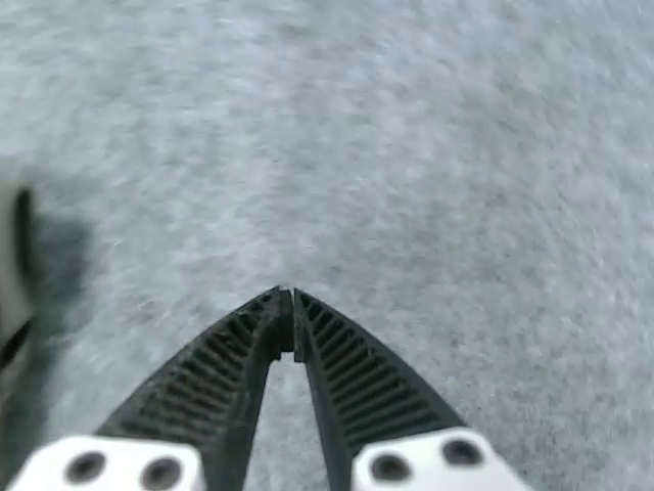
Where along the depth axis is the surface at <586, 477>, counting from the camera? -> Approx. 19.7cm
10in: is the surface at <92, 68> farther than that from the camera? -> Nope
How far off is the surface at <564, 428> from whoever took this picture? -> Approx. 19.8cm
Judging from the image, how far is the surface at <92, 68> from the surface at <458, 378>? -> Approx. 19.3cm
